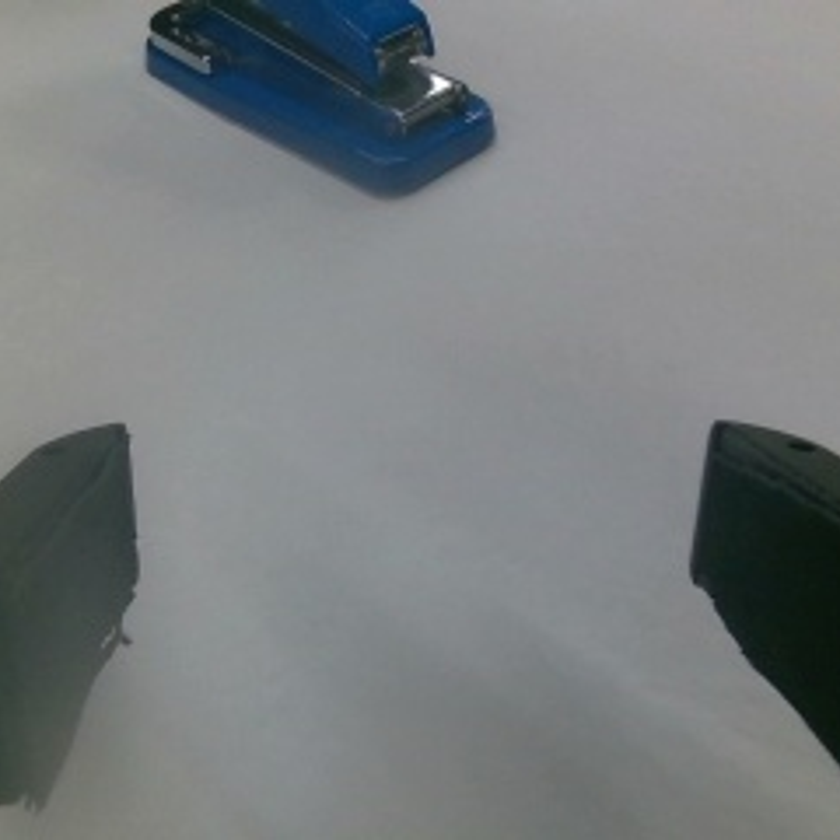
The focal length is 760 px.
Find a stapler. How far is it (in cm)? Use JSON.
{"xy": [323, 78], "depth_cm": 22.7}
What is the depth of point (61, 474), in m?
0.082
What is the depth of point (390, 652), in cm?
13.4
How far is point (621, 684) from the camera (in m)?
0.128
